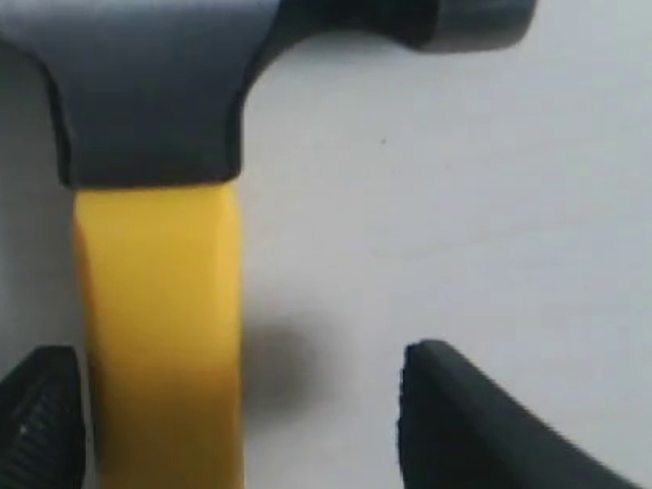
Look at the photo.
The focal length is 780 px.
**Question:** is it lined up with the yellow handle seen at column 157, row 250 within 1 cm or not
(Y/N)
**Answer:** N

